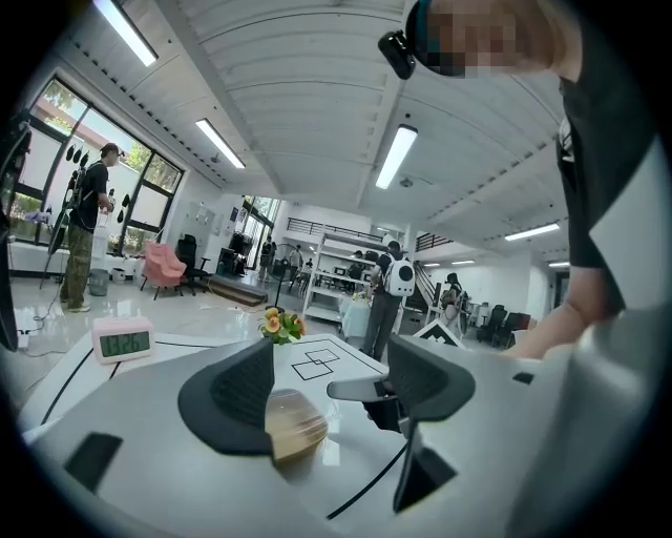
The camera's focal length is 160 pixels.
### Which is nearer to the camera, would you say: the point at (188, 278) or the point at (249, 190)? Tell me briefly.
I'd say the point at (188, 278).

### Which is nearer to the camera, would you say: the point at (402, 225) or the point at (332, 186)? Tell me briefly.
I'd say the point at (332, 186).

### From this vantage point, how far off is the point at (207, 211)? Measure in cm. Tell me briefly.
Its depth is about 304 centimeters.

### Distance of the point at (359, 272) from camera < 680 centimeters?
yes

